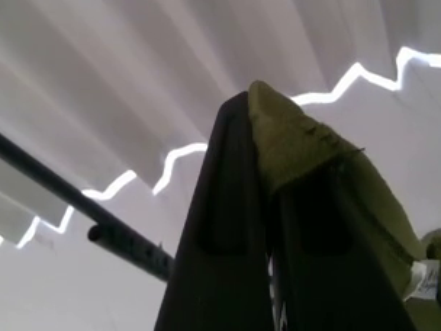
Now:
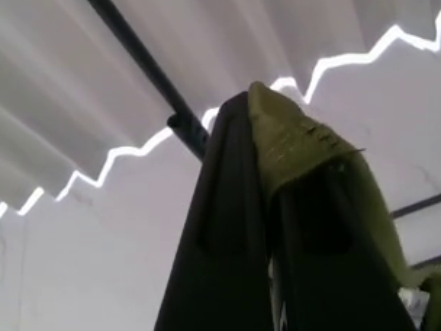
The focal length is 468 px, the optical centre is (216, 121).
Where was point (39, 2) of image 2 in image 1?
out of view
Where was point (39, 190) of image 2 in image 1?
out of view
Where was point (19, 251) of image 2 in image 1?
out of view
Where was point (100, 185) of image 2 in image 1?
[63, 230]
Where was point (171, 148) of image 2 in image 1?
[135, 193]
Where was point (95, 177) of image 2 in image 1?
[56, 224]
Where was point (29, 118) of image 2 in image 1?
out of view
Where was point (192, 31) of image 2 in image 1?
[145, 80]
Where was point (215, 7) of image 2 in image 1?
[168, 58]
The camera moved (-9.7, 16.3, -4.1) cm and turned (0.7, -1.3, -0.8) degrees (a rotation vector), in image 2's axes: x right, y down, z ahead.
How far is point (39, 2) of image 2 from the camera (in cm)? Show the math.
In image 1: out of view, so can't triangulate
Depth by eye ≈ 116.3 cm
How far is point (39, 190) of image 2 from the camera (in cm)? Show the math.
In image 1: out of view, so can't triangulate
Depth by eye ≈ 172.2 cm
